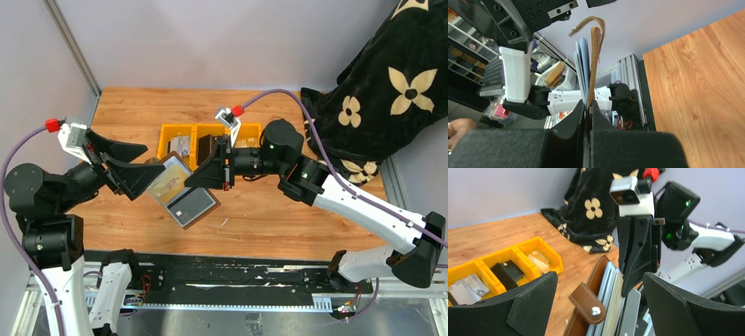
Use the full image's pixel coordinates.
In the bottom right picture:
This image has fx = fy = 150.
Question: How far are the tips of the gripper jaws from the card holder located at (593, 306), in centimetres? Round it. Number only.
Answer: 3

